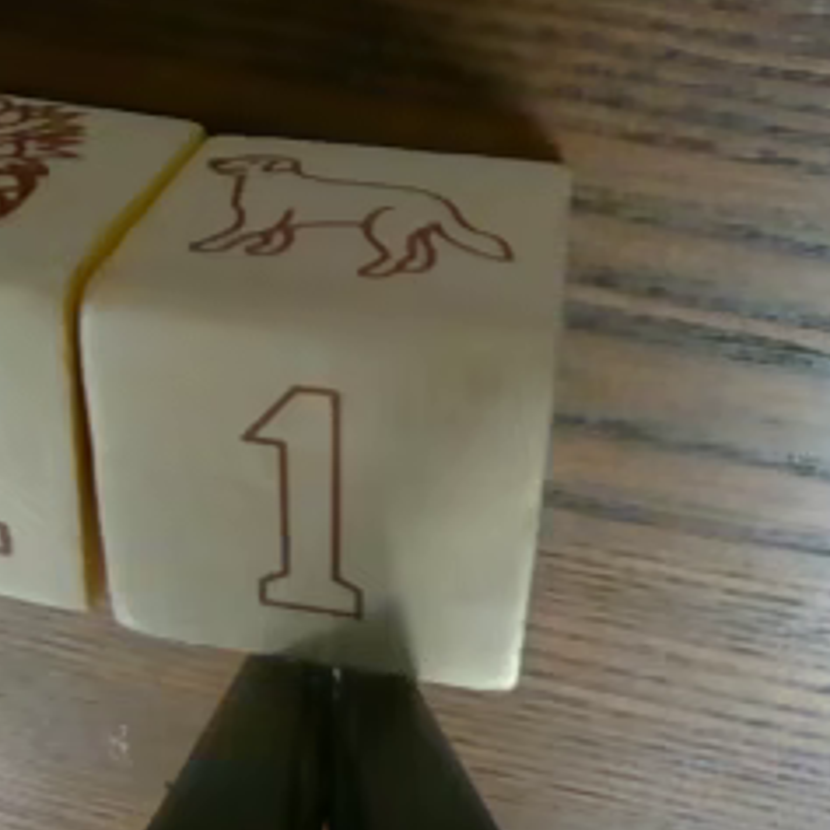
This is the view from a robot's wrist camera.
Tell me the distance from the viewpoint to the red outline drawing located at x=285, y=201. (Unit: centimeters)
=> 8.4 cm
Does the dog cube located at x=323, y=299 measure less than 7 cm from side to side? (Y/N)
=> Y
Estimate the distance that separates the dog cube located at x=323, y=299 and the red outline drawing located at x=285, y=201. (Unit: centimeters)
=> 1.4 cm
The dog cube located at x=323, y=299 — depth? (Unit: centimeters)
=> 7.2 cm
